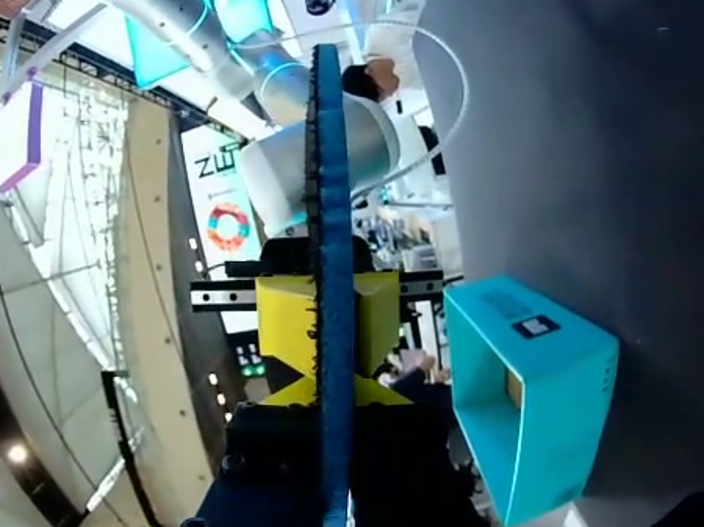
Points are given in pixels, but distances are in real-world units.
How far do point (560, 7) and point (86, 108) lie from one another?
5.748 metres

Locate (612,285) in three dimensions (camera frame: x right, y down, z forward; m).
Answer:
(0.298, 0.030, 0.292)

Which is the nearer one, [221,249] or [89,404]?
[89,404]

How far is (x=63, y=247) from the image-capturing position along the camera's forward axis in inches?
135.85

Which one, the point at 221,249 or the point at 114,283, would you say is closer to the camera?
the point at 114,283

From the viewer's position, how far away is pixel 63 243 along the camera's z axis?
344.7cm

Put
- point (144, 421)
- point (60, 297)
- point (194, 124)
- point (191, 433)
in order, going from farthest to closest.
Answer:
1. point (194, 124)
2. point (191, 433)
3. point (144, 421)
4. point (60, 297)

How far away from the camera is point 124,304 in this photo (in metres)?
4.423

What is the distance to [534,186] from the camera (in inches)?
17.18

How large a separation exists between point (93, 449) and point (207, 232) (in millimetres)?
4662

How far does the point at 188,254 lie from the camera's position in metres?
5.763

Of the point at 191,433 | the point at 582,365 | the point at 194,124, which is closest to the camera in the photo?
the point at 582,365

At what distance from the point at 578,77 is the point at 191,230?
6.577m

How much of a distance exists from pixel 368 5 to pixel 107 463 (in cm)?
723.8

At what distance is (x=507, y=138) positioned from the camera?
47.7 centimetres

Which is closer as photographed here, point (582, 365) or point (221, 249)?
point (582, 365)

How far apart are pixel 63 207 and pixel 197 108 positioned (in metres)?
2.933

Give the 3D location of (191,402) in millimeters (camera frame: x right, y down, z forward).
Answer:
(-2792, 2506, 4996)

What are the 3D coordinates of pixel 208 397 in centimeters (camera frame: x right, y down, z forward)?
(-273.3, 264.7, 561.9)

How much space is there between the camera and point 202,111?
16.918 ft

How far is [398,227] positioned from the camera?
3.849m

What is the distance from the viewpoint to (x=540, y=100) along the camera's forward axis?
0.347 metres

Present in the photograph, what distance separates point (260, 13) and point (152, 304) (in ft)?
16.884
